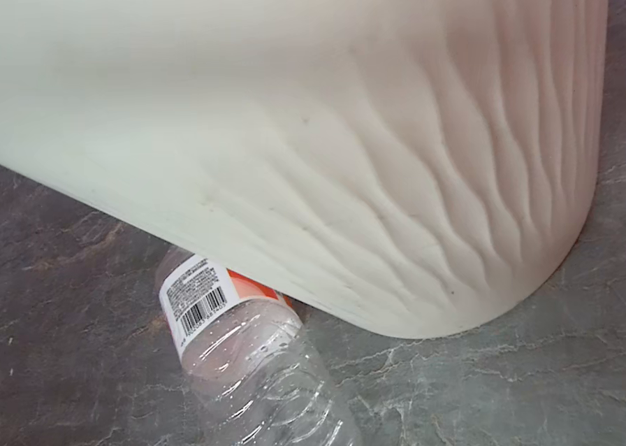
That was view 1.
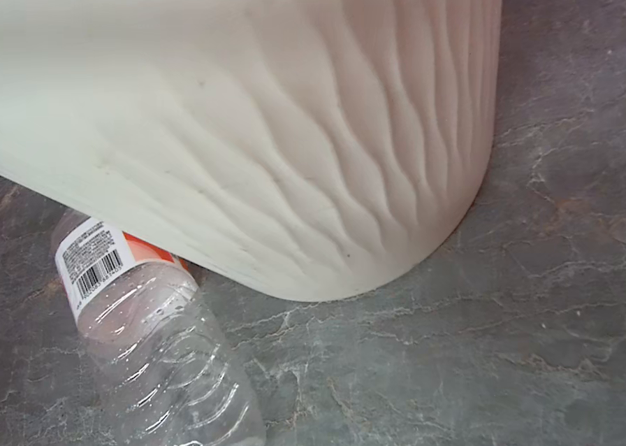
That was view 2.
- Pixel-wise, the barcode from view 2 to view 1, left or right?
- Right.
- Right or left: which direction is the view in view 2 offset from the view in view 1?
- Right.
